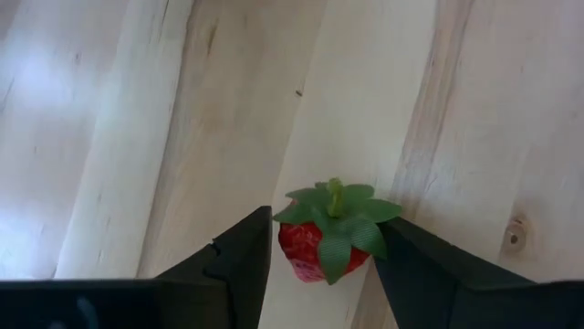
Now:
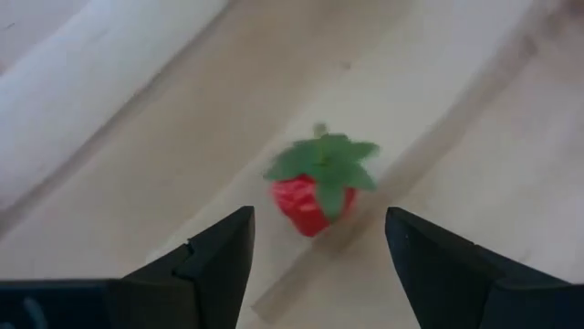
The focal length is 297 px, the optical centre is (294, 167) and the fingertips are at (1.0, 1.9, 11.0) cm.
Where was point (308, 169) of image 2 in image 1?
[317, 217]
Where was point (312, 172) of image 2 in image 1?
[321, 221]
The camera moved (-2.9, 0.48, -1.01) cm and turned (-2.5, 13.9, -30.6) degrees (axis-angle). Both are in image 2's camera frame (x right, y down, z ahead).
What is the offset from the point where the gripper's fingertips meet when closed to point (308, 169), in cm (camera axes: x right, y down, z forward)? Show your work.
Same point in image 1: (317, 217)
Lens distortion: small
Corrected for the turn = (317, 217) rotated by (2.5, -13.9, 30.6) degrees = (222, 191)
Parallax in x = 222 - 308 = -86 px
Pixels from centre = 222 - 294 = -72 px
Depth = (focal length * move right - pixels from centre * move ahead) / parallax = (297 * (-2.9) - (-72) * (-1.01)) / (-86) = (-861.3 - 72.72) / (-86) = -934.02 / (-86) = 10.9 cm
Right of the camera = (x - centre x) * depth / focal length = (308 - 294) * 10.9 / 297 = 0.5 cm
Down from the camera = (y - centre y) * depth / focal length = (169 - 167) * 10.9 / 297 = 0.1 cm
Offset = (right, down, depth) - fingertips = (0.5, 0.1, 10.9) - (1.0, 1.9, 11.0) = (-0.5, -1.8, -0.1) cm
Would closing now pinch that exact spot? maybe
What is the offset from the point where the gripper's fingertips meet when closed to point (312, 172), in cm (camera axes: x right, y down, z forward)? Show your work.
Same point in image 1: (321, 221)
Lens distortion: small
Corrected for the turn = (321, 221) rotated by (2.5, -13.9, 30.6) degrees = (224, 196)
Parallax in x = 224 - 312 = -88 px
Pixels from centre = 224 - 294 = -70 px
Depth = (focal length * move right - pixels from centre * move ahead) / parallax = (297 * (-2.9) - (-70) * (-1.01)) / (-88) = (-861.3 - 70.7) / (-88) = -932 / (-88) = 10.6 cm
Right of the camera = (x - centre x) * depth / focal length = (312 - 294) * 10.6 / 297 = 0.6 cm
Down from the camera = (y - centre y) * depth / focal length = (172 - 167) * 10.6 / 297 = 0.2 cm
Offset = (right, down, depth) - fingertips = (0.6, 0.2, 10.6) - (1.0, 1.9, 11.0) = (-0.4, -1.7, -0.4) cm
Would closing now pinch that exact spot? maybe
